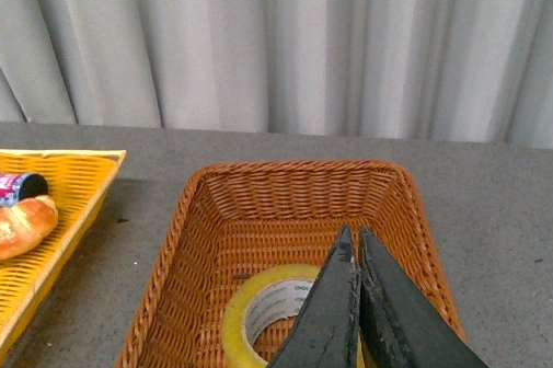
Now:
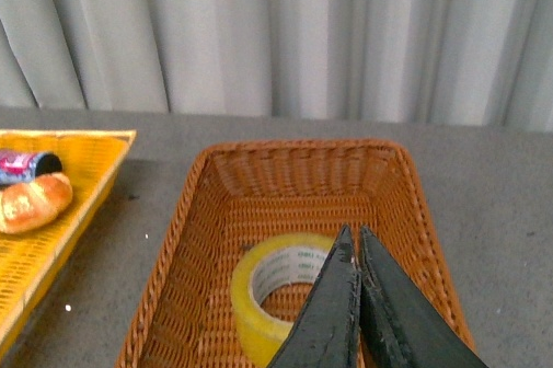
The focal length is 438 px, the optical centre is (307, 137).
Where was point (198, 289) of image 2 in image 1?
[189, 324]
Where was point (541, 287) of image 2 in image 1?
[552, 320]
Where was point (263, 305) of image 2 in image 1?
[257, 342]
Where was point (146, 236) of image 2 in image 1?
[135, 263]
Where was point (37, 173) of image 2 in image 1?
[21, 196]
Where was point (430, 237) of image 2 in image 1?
[434, 266]
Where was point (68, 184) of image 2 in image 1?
[53, 208]
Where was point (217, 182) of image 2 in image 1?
[210, 205]
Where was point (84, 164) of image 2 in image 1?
[71, 185]
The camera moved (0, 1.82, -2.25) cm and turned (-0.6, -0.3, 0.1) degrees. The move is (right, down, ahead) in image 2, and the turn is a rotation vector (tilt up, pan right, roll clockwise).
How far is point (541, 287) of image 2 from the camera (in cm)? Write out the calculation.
In image 1: (552, 320)
Lens distortion: small
Without the rotation = (552, 320) rotated by (0.6, 0.3, -0.1) degrees = (554, 315)
Parallax in y = 315 - 287 = 28 px
Pixels from centre = 315 - 137 = 178 px
Depth = (focal length * move down - pixels from centre * move ahead) / parallax = (438 * 1.82 - 178 * (-2.25)) / 28 = (797.16 - (-400.5)) / 28 = 1197.66 / 28 = 42.8 cm
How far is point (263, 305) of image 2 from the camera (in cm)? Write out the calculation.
In image 1: (257, 342)
Lens distortion: small
Without the rotation = (257, 342) rotated by (0.6, 0.3, -0.1) degrees = (260, 336)
Parallax in y = 336 - 305 = 31 px
Pixels from centre = 336 - 137 = 199 px
Depth = (focal length * move down - pixels from centre * move ahead) / parallax = (438 * 1.82 - 199 * (-2.25)) / 31 = (797.16 - (-447.75)) / 31 = 1244.91 / 31 = 40.2 cm
